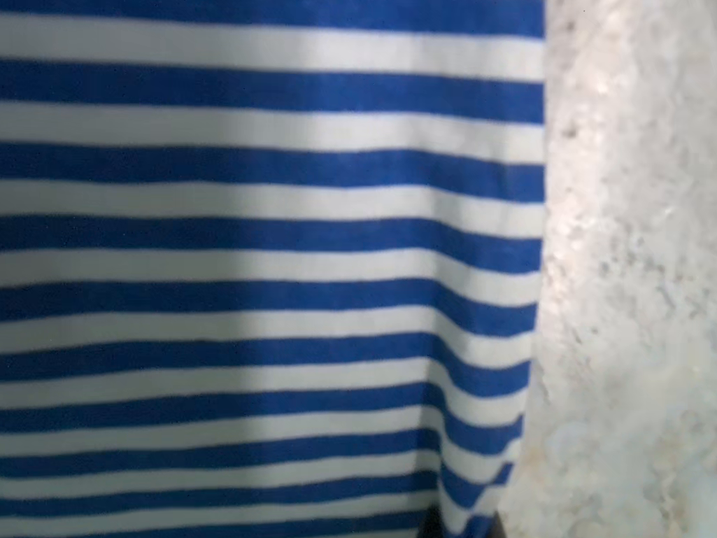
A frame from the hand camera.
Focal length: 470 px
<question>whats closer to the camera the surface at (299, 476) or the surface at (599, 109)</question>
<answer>the surface at (599, 109)</answer>
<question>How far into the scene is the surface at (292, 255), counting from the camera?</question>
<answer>approximately 0.07 metres</answer>
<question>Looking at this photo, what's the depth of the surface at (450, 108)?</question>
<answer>approximately 0.06 metres</answer>
